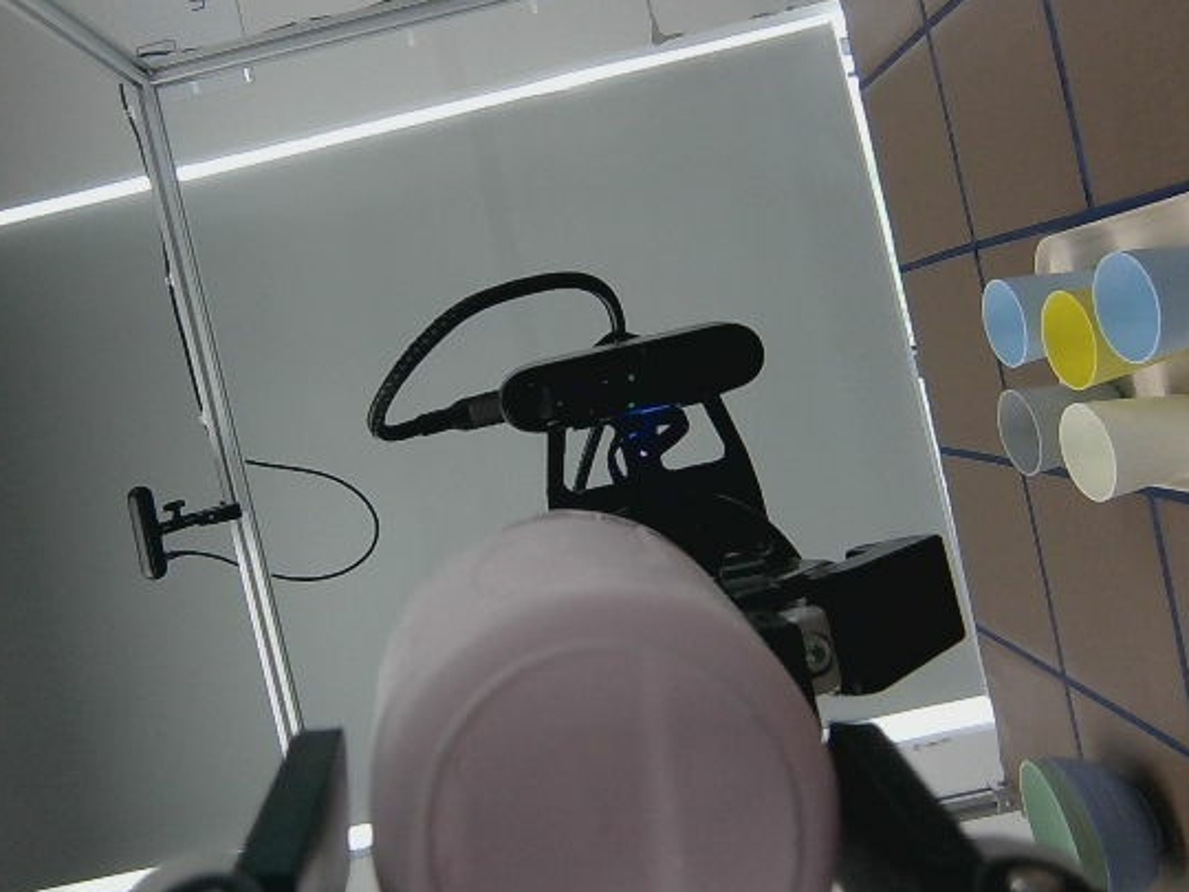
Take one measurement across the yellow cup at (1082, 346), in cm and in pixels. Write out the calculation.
Real size ~ 7.6 cm
Endpoints: (1050, 295), (1104, 380)
Apparent size = sqrt((1104 - 1050)**2 + (380 - 295)**2) = 101 px
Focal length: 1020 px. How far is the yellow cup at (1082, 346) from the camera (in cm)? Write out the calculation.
Distance from the camera = focal length * real size / apparent size = 1020 * 7.6 / 101 = 76.8 cm
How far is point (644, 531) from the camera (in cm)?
17.9
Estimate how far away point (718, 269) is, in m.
2.434
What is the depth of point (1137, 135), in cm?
76.6
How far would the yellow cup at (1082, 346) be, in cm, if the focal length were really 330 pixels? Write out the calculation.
Distance from the camera = focal length * real size / apparent size = 330 * 7.6 / 101 = 24.8 cm
